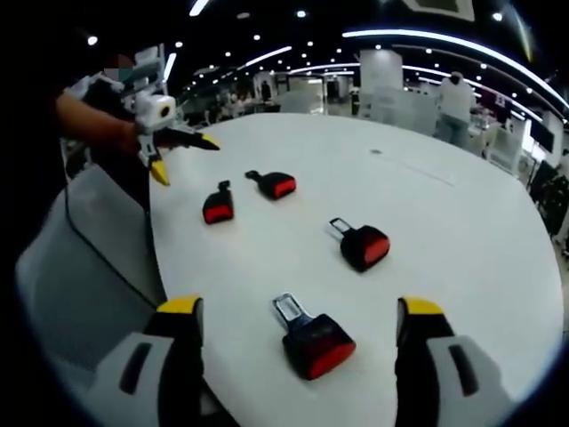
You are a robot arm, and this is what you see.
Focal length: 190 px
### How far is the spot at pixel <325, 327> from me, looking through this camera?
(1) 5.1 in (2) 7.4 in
1

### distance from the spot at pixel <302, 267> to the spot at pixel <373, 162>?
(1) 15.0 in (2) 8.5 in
1

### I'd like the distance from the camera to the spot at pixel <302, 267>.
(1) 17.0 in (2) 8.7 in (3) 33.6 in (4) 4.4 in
2

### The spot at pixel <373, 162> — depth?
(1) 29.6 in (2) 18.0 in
2

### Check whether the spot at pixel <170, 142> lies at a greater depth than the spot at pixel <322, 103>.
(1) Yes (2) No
2

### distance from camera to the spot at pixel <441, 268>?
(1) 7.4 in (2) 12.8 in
1

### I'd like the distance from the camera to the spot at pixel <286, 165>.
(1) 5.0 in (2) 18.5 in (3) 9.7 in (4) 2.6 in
2

